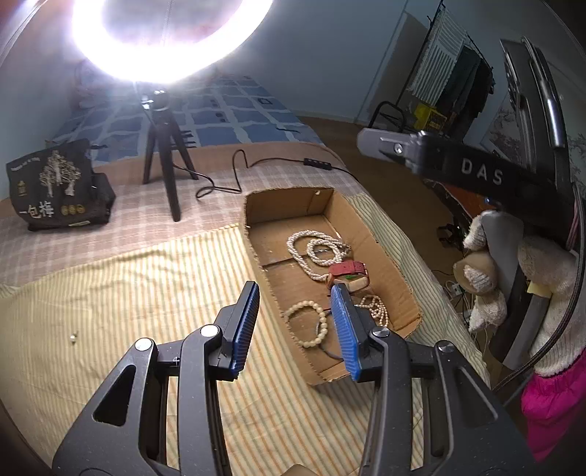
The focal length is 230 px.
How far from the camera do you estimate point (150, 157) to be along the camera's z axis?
1.057 ft

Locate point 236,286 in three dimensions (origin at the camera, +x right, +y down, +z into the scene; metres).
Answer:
(-0.075, 0.072, 0.282)

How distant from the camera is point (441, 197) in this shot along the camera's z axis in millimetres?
1394

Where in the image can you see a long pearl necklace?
[315,249]

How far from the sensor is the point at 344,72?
1.529 metres

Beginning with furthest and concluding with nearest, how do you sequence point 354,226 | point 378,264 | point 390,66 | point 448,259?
point 390,66 > point 448,259 > point 354,226 > point 378,264

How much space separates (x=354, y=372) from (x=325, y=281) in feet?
0.826

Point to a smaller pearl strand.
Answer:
(375, 307)

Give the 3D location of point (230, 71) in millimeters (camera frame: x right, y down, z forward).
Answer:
(-422, -1074, 1208)

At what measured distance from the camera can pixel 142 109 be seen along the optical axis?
60.1cm

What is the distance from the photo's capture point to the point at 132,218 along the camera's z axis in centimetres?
30.5

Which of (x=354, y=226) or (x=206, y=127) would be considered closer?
(x=354, y=226)

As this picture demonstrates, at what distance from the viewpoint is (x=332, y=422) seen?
190 mm

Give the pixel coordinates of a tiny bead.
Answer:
[74, 336]

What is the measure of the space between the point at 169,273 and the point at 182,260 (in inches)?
1.04

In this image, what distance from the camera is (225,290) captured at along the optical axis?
274mm

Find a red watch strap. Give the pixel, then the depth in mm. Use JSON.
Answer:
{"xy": [348, 268], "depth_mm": 275}

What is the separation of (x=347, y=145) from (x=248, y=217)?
4.707 ft

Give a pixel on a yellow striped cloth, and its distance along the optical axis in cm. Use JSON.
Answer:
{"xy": [128, 292], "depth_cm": 22.8}

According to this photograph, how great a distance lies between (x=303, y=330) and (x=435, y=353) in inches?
8.56

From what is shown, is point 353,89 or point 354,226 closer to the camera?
point 354,226

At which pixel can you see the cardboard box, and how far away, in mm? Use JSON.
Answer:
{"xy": [380, 256], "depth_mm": 313}

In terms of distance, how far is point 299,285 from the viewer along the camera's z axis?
30.4 centimetres
